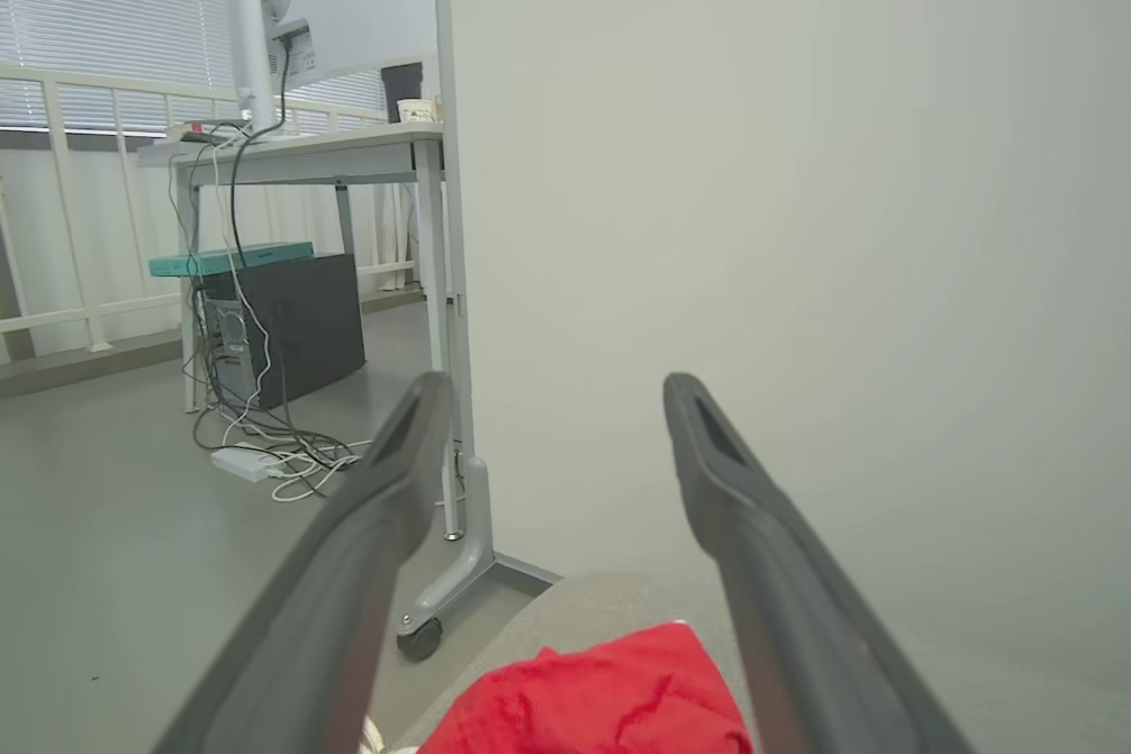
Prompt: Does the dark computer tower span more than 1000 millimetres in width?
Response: No.

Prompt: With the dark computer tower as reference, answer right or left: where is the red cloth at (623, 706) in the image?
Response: Right.

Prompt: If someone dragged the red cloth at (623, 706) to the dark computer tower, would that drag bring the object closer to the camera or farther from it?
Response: Farther.

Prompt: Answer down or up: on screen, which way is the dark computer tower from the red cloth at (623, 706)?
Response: Up.

